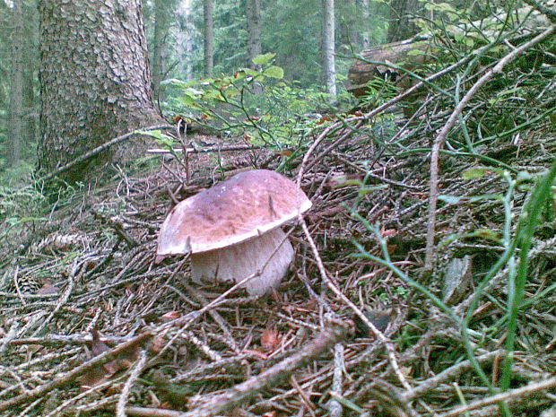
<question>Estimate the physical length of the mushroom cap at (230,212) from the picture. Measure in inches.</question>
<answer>Roughly 4.7 inches at its longest.</answer>
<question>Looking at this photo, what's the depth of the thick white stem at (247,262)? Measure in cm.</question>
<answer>The depth is 35.8 centimetres.</answer>
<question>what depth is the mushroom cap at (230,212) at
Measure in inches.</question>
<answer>13.2 inches or so.</answer>
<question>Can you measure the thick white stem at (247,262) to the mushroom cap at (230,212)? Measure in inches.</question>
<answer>~1.9 inches</answer>
